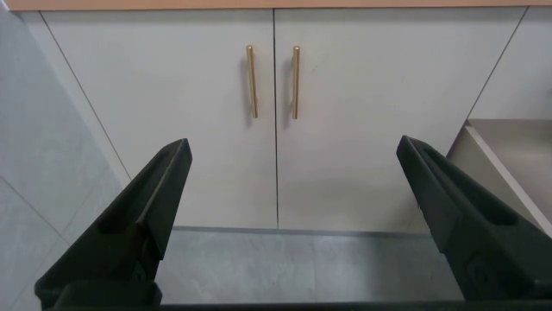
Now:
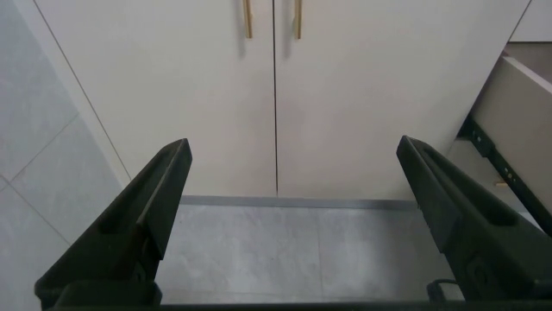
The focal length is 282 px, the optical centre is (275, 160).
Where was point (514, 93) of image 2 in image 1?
[473, 160]
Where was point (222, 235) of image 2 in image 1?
[229, 261]
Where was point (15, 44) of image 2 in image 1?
[63, 121]
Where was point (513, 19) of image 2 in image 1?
[470, 103]
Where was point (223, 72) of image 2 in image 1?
[233, 137]
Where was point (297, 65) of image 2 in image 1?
[294, 132]
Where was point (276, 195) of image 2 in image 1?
[277, 227]
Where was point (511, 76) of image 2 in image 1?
[471, 145]
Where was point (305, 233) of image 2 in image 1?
[303, 259]
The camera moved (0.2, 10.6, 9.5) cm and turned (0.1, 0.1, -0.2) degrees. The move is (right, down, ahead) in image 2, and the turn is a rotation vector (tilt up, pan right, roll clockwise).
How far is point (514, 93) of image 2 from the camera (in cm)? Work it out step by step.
Same point in image 1: (473, 160)
Lens distortion: small
Corrected for the turn = (473, 160) rotated by (-0.1, -0.1, 0.2) degrees = (472, 161)
Parallax in y = 161 − 93 = 68 px
Pixels from centre = 161 − 160 = 1 px
Depth = (focal length × move down − pixels from centre × move ahead) ÷ parallax = (282 × 10.6 − 1 × 9.5) ÷ 68 = (2989.2 − 9.5) ÷ 68 = 2979.7 ÷ 68 = 43.8 cm
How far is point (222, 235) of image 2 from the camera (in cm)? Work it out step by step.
Same point in image 1: (229, 261)
Lens distortion: small
Corrected for the turn = (229, 261) rotated by (-0.1, -0.1, 0.2) degrees = (228, 261)
Parallax in y = 261 − 235 = 26 px
Pixels from centre = 261 − 160 = 101 px
Depth = (focal length × move down − pixels from centre × move ahead) ÷ parallax = (282 × 10.6 − 101 × 9.5) ÷ 26 = (2989.2 − 959.5) ÷ 26 = 2029.7 ÷ 26 = 78.1 cm
